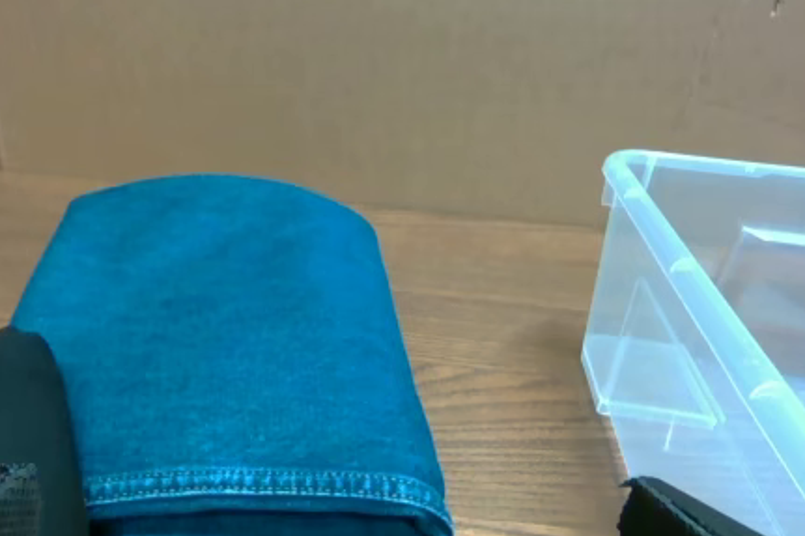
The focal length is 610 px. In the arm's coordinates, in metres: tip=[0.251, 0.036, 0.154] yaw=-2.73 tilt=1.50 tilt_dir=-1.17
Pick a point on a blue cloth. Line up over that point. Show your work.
Blue cloth: at (232, 359)
Spot straight below the gripper: below the image
Offset right in the image: about -0.039 m
Offset up in the image: about 0.178 m
Image right, in the arm's axes = (cos(yaw), sin(yaw)) = (cos(-2.73), sin(-2.73)) = (-0.916, -0.400)
Image up, in the arm's axes = (-sin(yaw), cos(yaw)) = (0.400, -0.916)
Move = offset right * image right + offset up * image up = -0.039 * (-0.916, -0.400) + 0.178 * (0.400, -0.916) = (0.107, -0.147) m
Goal = tip + move = (0.251, 0.036) + (0.107, -0.147) = (0.358, -0.111) m
Distance to move = sqrt(0.107^2 + (-0.147)^2) = 0.182 m
Lined up before the move (within 0.02 m)? 0.182 >= 0.02, so no
